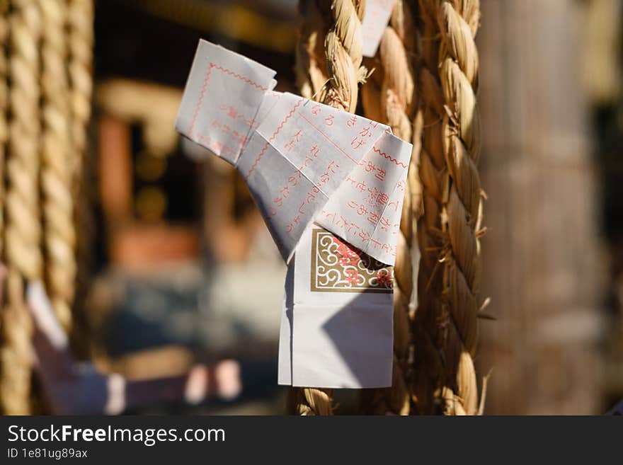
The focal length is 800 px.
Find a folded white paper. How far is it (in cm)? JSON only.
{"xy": [306, 192], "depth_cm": 19.8}
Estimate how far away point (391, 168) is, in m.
0.199
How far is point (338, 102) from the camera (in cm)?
19.7
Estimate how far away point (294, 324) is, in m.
0.199
